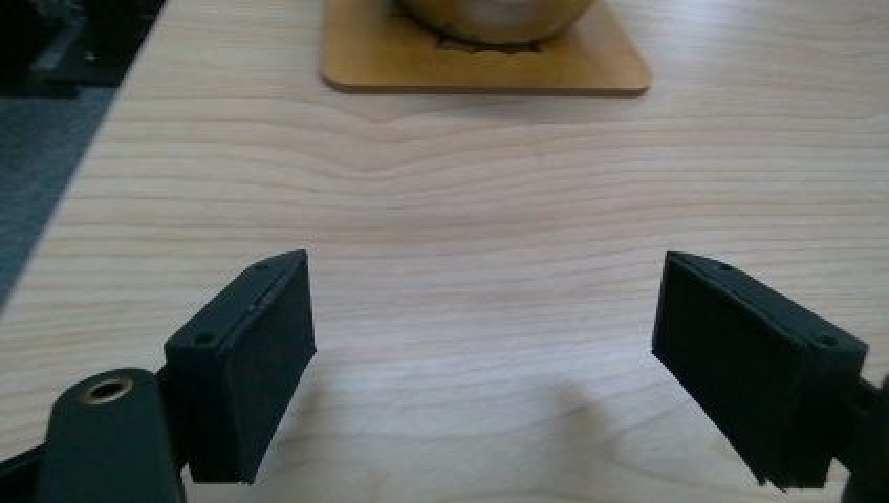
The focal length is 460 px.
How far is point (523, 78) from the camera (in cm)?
18.5
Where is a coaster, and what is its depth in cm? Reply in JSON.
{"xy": [384, 55], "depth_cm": 18.5}
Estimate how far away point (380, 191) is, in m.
0.147
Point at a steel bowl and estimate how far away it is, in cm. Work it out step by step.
Location: (489, 22)
Edge pixels: (422, 22), (573, 22)
Size in the image = 573 - 422 = 151 px
Physical size: about 6.3 cm
Distance from the camera = focal length * physical size / size in the image = 460 * 6.3 / 151 = 19.2 cm
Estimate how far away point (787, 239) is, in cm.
15.2
